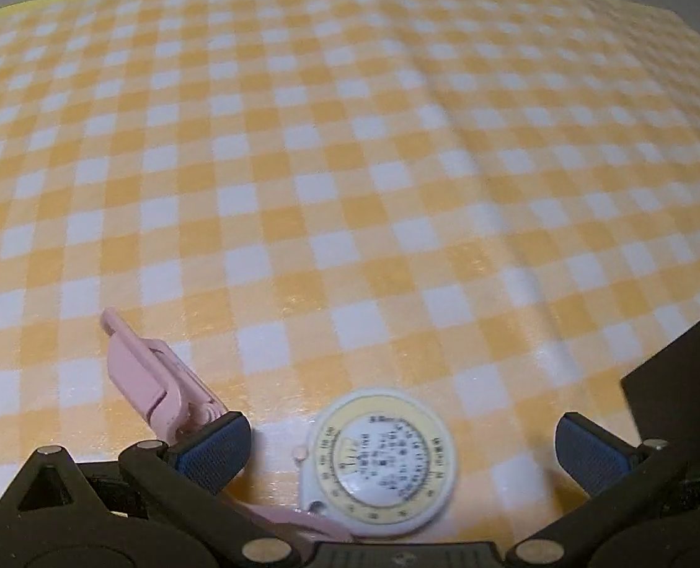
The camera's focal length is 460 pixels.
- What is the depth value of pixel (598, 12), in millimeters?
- Around 388mm.
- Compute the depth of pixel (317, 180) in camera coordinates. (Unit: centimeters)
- I'd say 22.9cm.
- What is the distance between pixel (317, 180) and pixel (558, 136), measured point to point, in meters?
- Just about 0.159m.
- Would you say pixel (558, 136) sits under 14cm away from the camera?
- No
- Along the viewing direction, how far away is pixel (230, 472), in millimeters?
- Approximately 124mm.
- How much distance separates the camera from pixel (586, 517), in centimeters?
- Approximately 6.3cm.
